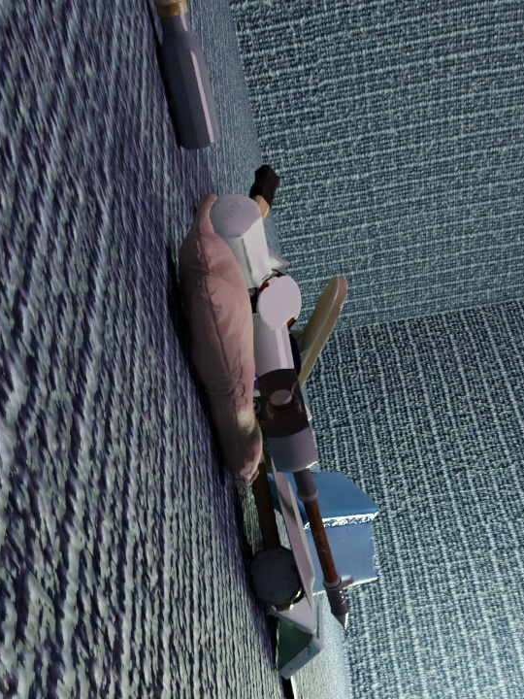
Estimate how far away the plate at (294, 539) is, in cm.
101.4
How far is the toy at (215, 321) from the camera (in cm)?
87.4
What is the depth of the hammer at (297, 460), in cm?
96.9
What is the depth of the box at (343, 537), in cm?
120.8
